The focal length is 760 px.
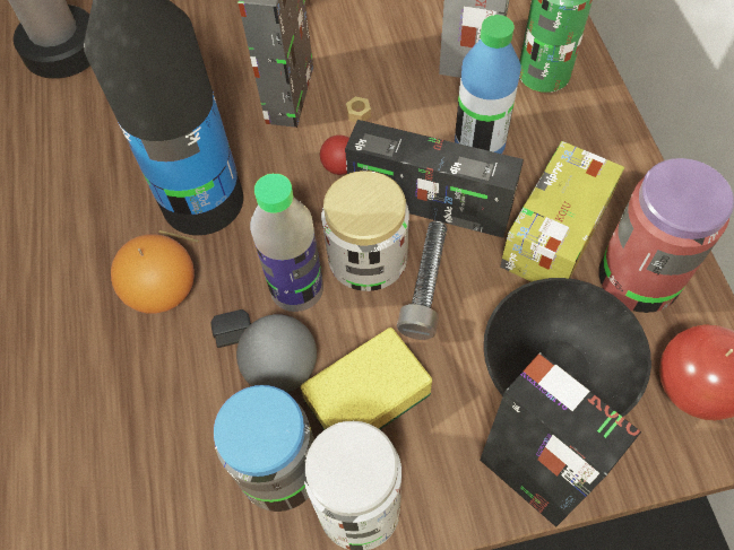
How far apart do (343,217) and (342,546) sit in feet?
0.929

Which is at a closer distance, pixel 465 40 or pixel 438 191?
pixel 438 191

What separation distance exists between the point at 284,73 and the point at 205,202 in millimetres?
161

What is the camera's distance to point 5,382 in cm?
72.6

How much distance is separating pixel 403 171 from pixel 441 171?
0.133ft

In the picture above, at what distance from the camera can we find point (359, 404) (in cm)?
66.3

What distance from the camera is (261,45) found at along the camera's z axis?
76.1 cm

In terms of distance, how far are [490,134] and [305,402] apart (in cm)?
33.7

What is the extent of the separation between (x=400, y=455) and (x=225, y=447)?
185 mm

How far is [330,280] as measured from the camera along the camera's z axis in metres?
0.768

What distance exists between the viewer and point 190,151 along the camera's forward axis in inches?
26.99

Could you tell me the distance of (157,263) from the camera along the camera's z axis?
70.4 centimetres

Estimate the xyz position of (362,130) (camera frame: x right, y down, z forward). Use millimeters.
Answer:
(-4, -143, 750)

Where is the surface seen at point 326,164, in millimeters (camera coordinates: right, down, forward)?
(-43, -118, 806)

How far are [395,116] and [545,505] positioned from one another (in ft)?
1.513

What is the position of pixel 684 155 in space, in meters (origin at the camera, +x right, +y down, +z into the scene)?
(0.532, -0.201, 1.256)

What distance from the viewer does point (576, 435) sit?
1.646 ft

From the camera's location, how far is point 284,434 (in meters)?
0.559

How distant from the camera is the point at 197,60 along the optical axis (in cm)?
63.0
